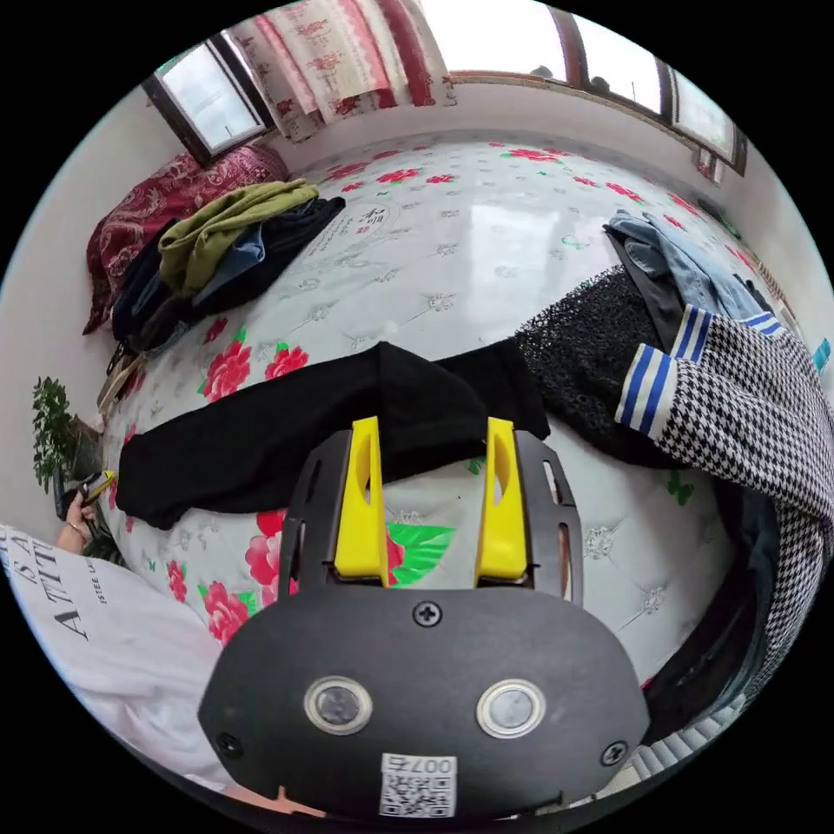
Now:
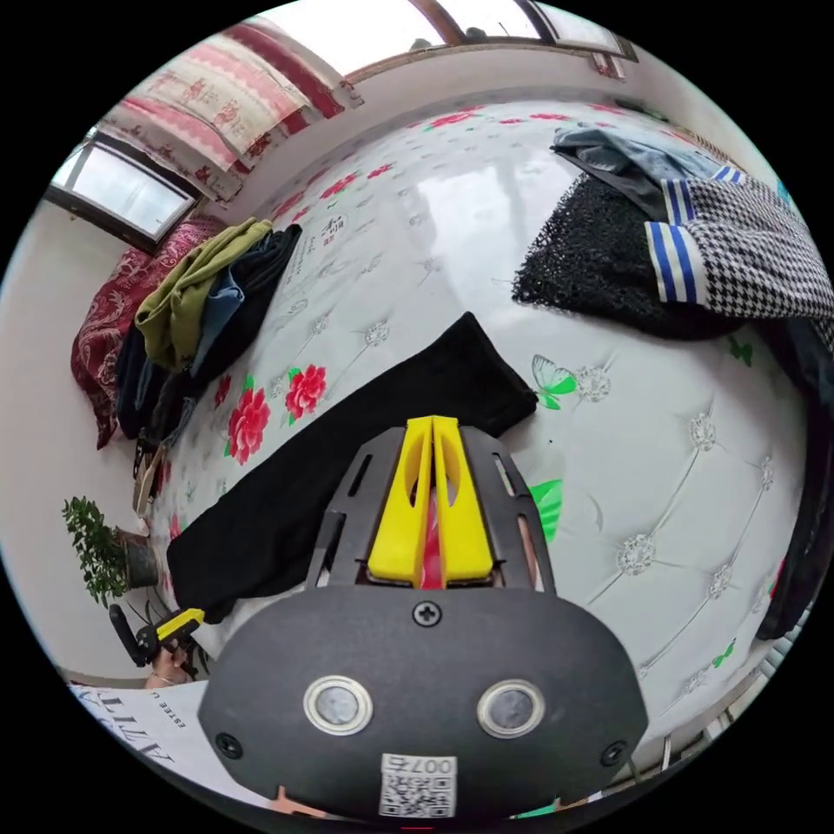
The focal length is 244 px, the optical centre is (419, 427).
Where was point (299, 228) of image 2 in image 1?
[343, 203]
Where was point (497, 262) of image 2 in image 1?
[491, 325]
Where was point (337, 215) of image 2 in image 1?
[382, 206]
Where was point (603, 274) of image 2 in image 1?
[574, 376]
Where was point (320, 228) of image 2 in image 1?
[361, 212]
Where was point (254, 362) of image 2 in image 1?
[252, 319]
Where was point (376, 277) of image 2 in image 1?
[384, 291]
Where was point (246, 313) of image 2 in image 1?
[261, 270]
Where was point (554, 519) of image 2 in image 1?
[437, 557]
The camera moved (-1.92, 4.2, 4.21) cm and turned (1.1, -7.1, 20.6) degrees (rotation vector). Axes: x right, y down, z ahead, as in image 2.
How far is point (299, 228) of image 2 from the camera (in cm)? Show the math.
Same point in image 1: (343, 203)
Lens distortion: too large to triangulate
Depth ≈ 54.1 cm
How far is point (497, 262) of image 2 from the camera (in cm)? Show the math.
Same point in image 1: (491, 325)
Lens distortion: too large to triangulate
Depth ≈ 25.6 cm
